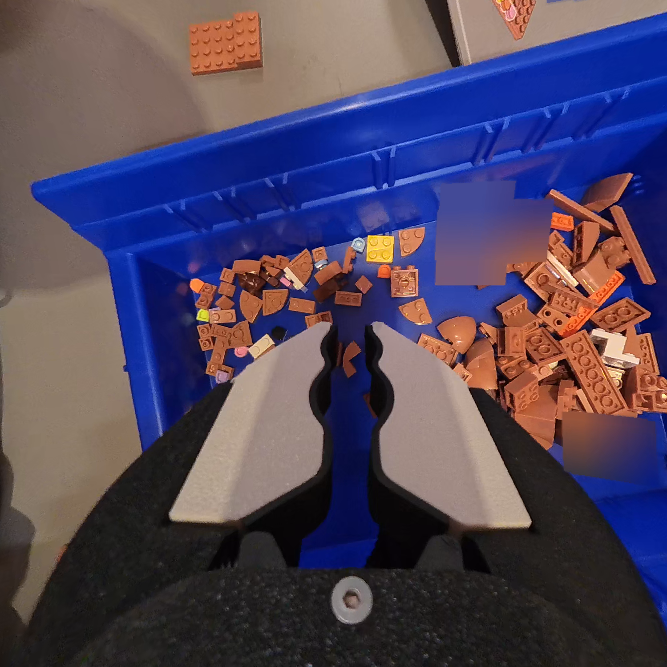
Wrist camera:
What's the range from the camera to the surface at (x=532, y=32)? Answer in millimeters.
around 211 millimeters
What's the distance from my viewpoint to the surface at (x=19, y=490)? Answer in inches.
around 9.9 inches
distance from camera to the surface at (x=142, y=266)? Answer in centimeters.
around 20.0 centimeters
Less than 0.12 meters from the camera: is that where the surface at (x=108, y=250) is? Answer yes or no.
no
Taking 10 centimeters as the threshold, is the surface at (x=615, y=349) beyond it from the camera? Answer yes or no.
yes
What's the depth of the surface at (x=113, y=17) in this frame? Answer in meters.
around 0.266 meters
